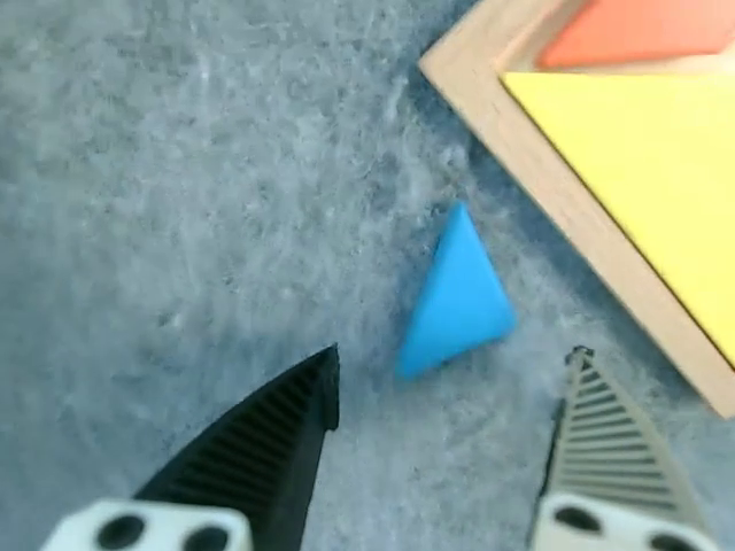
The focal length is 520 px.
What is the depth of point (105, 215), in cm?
12.9
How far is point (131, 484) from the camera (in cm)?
16.3
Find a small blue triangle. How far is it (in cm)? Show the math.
Position in the image: (457, 299)
Endpoints: (424, 286), (513, 318)
Span in pixels = √((513 − 424)² + (318 − 286)²) = 95 px
Real span ≈ 2.4 cm
Distance from the camera = focal length × real span ÷ span in pixels = 520 × 2.4 ÷ 95 = 13.1 cm
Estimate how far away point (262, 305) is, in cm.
13.7
